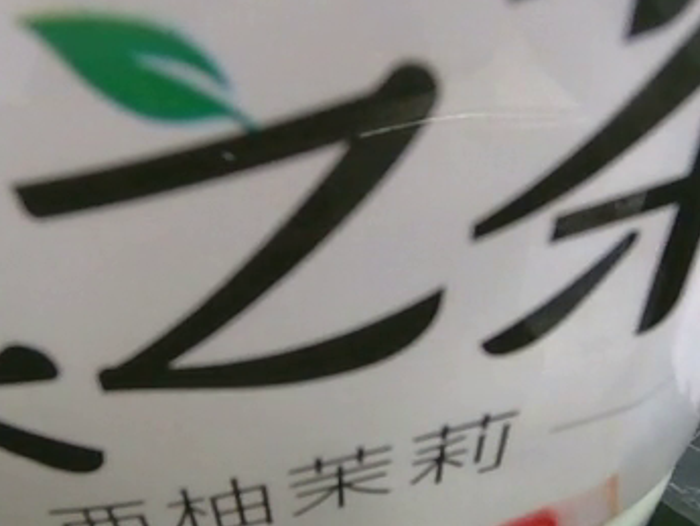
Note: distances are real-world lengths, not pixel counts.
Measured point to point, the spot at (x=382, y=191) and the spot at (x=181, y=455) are 25mm apart.
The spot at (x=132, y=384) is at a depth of 53mm.
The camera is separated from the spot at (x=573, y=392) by 61mm.
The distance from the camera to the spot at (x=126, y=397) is 54mm.
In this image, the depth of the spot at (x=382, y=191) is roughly 48mm.
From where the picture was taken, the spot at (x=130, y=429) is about 56mm away.
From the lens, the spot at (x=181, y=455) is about 57mm away.
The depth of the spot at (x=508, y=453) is 62mm.
